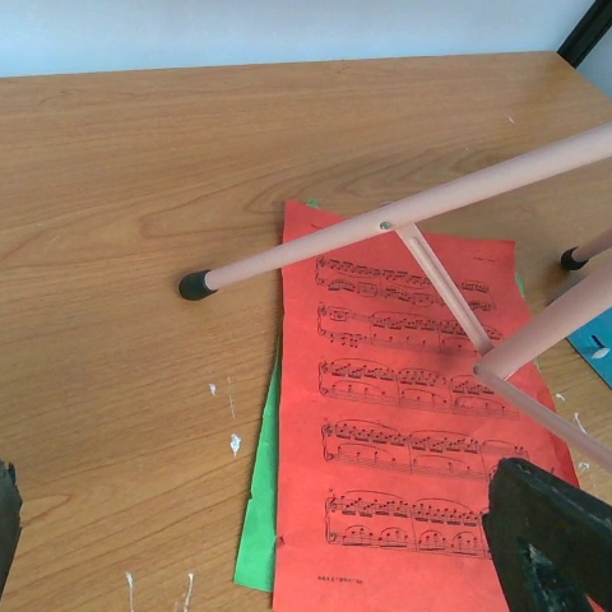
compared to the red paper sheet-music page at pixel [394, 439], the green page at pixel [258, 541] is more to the left in this shot.
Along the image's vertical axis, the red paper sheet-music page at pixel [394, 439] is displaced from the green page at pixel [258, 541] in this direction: up.
